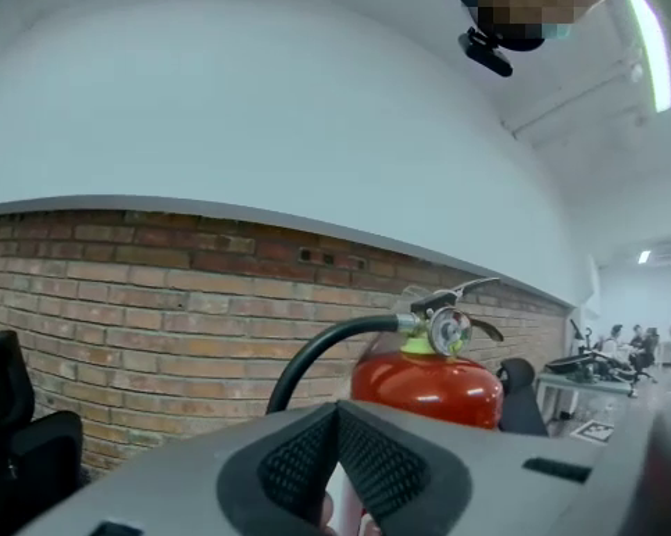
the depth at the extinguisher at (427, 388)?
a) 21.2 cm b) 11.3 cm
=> b
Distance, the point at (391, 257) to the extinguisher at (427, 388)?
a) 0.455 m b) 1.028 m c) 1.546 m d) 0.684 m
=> d
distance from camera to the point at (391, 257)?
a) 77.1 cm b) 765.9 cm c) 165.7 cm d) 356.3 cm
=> a
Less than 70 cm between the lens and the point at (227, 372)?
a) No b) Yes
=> b
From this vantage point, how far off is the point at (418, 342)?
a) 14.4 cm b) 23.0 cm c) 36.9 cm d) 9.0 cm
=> a
